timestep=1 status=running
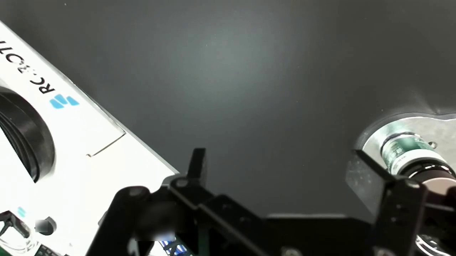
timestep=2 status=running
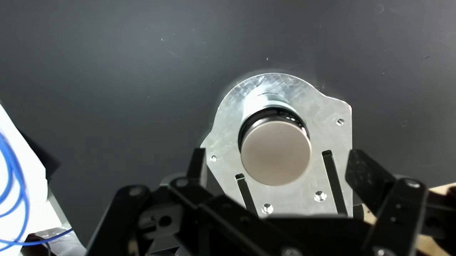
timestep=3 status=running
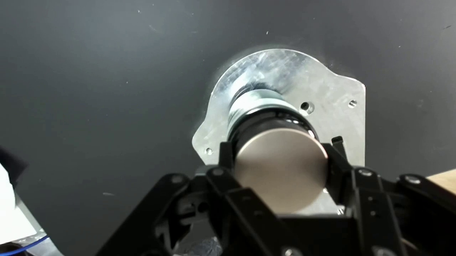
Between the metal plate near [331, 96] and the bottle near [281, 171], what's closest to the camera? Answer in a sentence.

That would be the bottle.

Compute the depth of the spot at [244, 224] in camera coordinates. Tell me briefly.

Depth: 3.3 in.

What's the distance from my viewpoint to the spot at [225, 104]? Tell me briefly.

Estimated at 10.8 in.

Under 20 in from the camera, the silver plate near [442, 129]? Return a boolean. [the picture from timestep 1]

true

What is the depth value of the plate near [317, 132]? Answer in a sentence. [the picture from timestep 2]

It's 12.3 in away.

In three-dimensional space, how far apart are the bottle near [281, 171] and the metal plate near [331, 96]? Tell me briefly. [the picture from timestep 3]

About 6.0 in apart.

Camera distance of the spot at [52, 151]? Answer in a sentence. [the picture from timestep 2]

That's 15.0 in.

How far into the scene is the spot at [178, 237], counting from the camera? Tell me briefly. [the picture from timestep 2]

About 4.5 in from the camera.

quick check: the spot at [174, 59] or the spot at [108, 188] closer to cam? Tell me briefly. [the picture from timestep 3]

Closer: the spot at [174, 59]

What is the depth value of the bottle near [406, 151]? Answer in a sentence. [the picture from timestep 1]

Its depth is about 14.3 in.

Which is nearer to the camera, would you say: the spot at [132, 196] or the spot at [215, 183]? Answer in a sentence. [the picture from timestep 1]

The spot at [132, 196] is in front.

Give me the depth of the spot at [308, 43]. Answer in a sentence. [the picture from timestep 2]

It's 12.0 in away.

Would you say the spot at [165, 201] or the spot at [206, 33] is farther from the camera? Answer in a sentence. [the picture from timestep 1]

My answer is the spot at [206, 33].

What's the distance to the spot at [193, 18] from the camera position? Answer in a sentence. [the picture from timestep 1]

It's 16.9 in away.

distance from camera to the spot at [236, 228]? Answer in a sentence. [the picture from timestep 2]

It's roughly 3.2 in from the lens.

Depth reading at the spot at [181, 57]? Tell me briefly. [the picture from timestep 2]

Roughly 12.8 in.

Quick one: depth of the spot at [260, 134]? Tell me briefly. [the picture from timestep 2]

Depth: 7.8 in.

